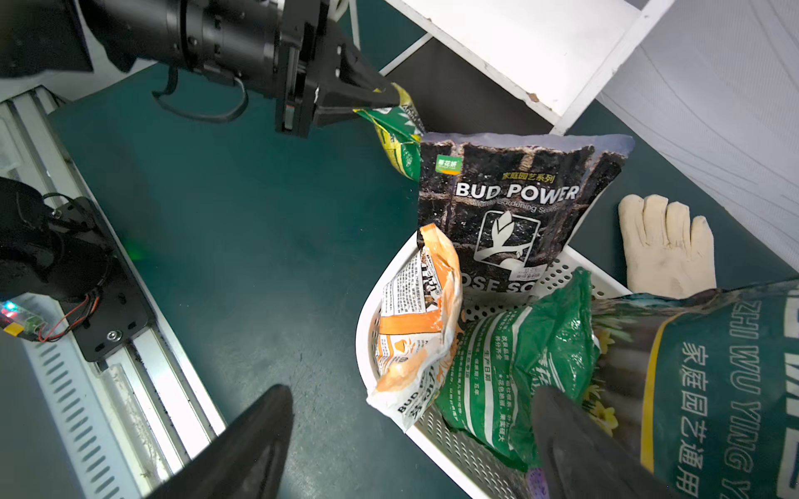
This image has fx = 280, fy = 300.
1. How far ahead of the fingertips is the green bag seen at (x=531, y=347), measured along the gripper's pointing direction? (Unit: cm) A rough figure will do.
9 centimetres.
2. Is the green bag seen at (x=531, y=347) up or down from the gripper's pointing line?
Down.
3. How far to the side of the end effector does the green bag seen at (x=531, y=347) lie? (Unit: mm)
Right by 91 millimetres.
